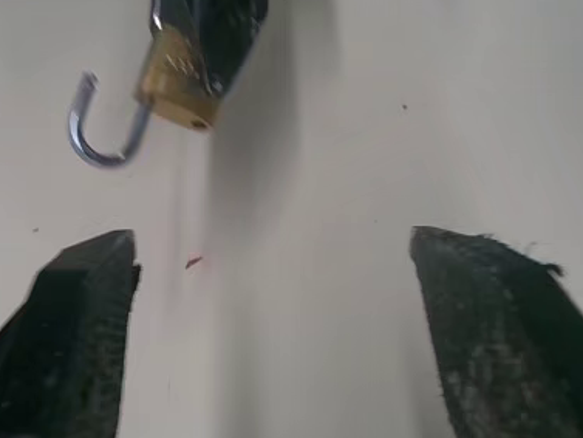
From where this photo was taken, how far away is the brass padlock located at <173, 84>? Roughly is fine. -> 157 mm
Range to the surface at <207, 180>? Roughly is fine. -> 231 mm
Estimate the distance from the camera to the surface at <529, 387>. Roughly is fine. -> 71 mm
Farther one, the surface at <361, 84> or the surface at <262, 387>? -> the surface at <361, 84>
How far is it from the surface at <149, 95> over to the brass padlock located at <173, 84>? Roughly is fine. -> 7 mm
Looking at this photo, what's the depth of the surface at <384, 33>? Roughly is fine. -> 241 mm
Camera-to-surface at <149, 95> range? Roughly is fine. -> 157 mm
What's the depth to the surface at <87, 421>? Roughly is fine. -> 71 mm
